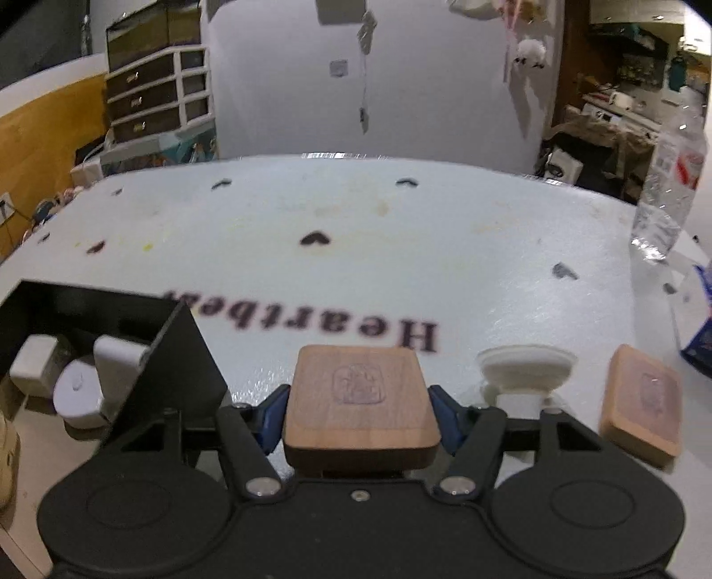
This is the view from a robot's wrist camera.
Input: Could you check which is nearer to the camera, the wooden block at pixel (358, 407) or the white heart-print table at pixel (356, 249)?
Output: Going with the wooden block.
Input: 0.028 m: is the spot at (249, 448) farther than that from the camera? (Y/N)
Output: Y.
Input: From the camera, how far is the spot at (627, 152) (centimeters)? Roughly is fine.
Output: Somewhere near 69 cm.
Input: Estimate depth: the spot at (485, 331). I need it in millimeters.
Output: Approximately 211 mm.
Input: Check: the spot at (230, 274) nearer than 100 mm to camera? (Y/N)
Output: N.
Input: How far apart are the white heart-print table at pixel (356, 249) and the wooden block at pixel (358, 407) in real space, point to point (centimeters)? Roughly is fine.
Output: roughly 19 cm
